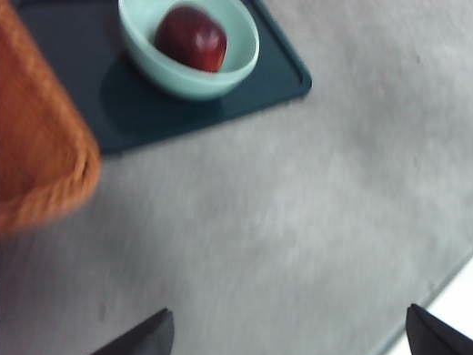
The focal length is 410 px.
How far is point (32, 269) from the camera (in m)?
0.275
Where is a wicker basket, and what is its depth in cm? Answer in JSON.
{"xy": [46, 161], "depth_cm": 27.3}
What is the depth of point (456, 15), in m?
0.746
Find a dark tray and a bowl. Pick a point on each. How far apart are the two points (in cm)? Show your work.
Dark tray: at (127, 113), depth: about 35.2 cm
Bowl: at (140, 15), depth: about 36.7 cm
Difference across the image: about 9.0 cm
Depth difference = 36.7 - 35.2 = 1.5 cm
Total distance = sqrt(difference across the image^2 + depth difference^2) = sqrt(9.0^2 + 1.5^2) = 9.1 cm
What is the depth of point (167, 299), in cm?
30.9
